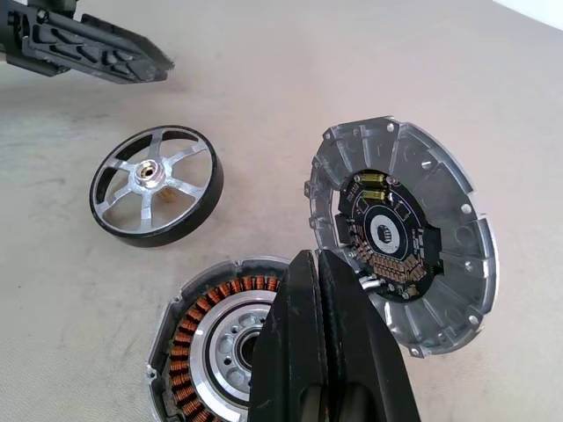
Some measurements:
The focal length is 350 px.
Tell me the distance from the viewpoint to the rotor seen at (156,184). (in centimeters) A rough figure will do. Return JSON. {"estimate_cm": 20}
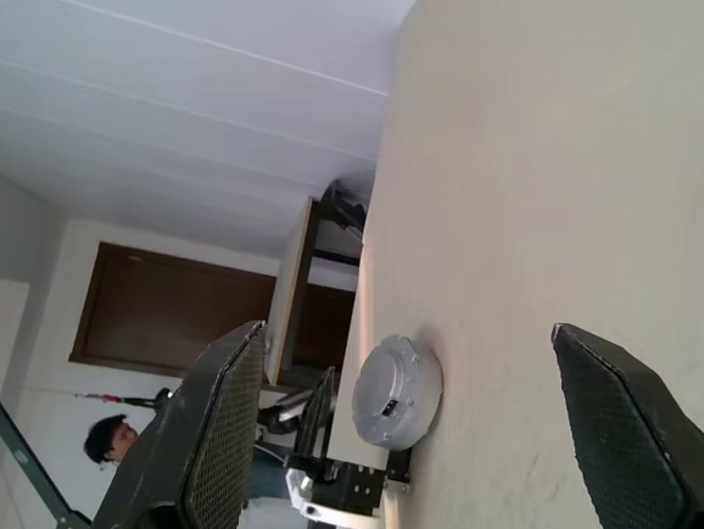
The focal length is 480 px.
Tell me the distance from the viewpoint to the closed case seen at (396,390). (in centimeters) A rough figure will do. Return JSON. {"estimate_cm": 41}
